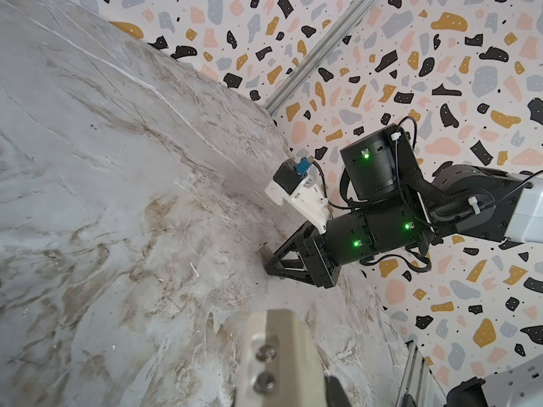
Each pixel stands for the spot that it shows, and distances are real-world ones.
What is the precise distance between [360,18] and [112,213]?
29.93 inches

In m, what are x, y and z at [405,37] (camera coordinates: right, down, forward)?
(0.329, -0.371, 0.719)

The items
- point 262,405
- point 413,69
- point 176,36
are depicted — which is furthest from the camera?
point 413,69

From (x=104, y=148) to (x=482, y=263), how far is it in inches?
29.66

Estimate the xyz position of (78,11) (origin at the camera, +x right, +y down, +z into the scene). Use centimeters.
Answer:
(-26.4, -24.5, 44.1)

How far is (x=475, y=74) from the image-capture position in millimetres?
648

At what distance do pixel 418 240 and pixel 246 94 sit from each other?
2.106 ft

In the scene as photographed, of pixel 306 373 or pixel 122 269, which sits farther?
pixel 122 269

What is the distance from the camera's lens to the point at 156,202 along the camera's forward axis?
0.330 meters

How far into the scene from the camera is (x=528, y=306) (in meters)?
0.580

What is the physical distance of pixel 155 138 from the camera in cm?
39.6

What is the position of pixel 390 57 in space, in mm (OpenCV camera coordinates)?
(300, -335, 736)

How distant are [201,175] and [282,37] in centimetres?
47.0

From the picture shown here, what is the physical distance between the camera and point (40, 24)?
0.366 m

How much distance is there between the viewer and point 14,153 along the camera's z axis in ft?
0.821

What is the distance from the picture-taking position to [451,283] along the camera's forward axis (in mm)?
653

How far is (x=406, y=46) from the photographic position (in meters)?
0.718

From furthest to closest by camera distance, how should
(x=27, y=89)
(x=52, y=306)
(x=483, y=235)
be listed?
(x=27, y=89)
(x=483, y=235)
(x=52, y=306)

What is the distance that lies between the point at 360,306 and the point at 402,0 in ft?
2.242

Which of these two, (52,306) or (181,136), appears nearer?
(52,306)

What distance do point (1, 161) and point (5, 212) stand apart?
0.045 m

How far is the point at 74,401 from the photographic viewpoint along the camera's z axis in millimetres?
179

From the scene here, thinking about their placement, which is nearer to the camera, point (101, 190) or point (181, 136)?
point (101, 190)
